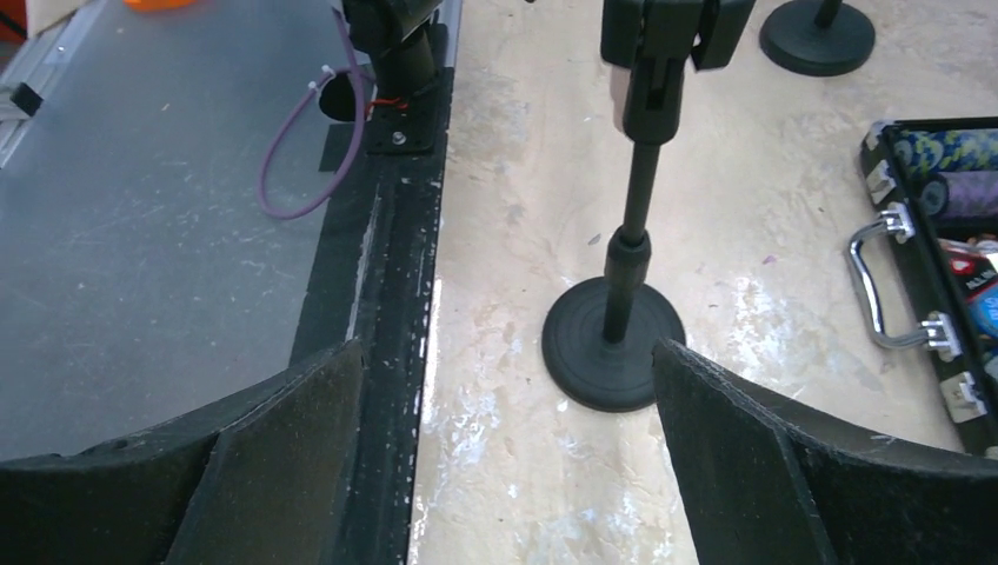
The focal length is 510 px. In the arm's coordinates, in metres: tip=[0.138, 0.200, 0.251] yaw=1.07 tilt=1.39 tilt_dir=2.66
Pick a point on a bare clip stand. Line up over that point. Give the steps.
Bare clip stand: pixel (611, 317)
Spot straight below the gripper: (539, 515)
Error right in the image ≈ 0.056 m
Error up in the image ≈ 0.114 m
Image right, in the arm's axes = (cos(yaw), sin(yaw)) = (cos(1.07), sin(1.07)) = (0.480, 0.877)
Image up, in the arm's axes = (-sin(yaw), cos(yaw)) = (-0.877, 0.480)
Move = error right * image right + error up * image up = 0.056 * (0.480, 0.877) + 0.114 * (-0.877, 0.480) = (-0.073, 0.104) m
Target = tip + move = (0.138, 0.200) + (-0.073, 0.104) = (0.065, 0.304) m
Length of the move = sqrt((-0.073)^2 + 0.104^2) = 0.127 m
Lined up already (within 0.02 m)? 0.127 >= 0.02, so no
